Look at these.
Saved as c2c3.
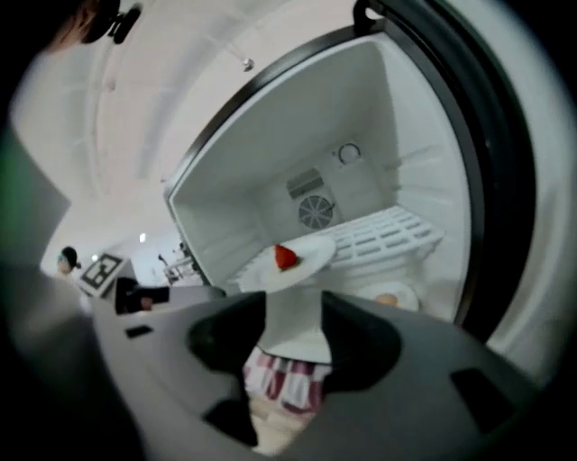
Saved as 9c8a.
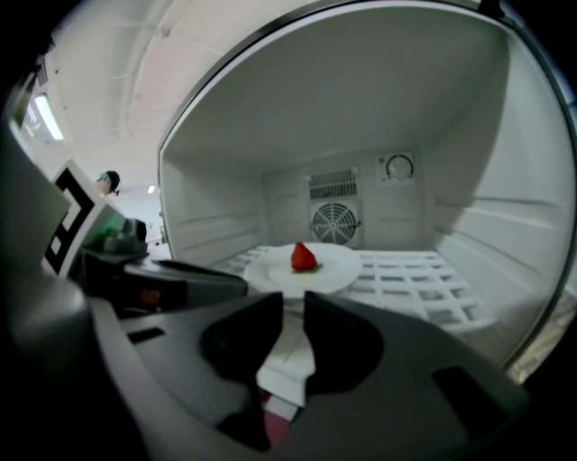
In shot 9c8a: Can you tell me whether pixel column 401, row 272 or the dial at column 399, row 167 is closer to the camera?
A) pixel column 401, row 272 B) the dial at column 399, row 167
A

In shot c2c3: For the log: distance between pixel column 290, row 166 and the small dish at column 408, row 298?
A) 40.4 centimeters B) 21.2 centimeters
A

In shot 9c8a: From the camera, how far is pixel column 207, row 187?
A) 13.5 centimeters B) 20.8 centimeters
B

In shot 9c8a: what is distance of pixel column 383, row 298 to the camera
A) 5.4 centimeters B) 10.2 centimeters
B

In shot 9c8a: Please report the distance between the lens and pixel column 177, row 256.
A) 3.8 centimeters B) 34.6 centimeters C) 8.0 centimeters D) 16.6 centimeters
D

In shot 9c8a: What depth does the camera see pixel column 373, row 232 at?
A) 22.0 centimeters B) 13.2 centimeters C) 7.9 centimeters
A

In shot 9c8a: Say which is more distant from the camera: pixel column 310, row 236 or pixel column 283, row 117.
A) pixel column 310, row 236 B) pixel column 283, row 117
A

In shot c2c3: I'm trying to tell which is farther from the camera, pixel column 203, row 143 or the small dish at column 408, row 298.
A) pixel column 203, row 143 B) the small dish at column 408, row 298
B

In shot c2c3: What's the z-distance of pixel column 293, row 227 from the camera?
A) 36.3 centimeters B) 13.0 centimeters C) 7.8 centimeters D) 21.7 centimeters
A

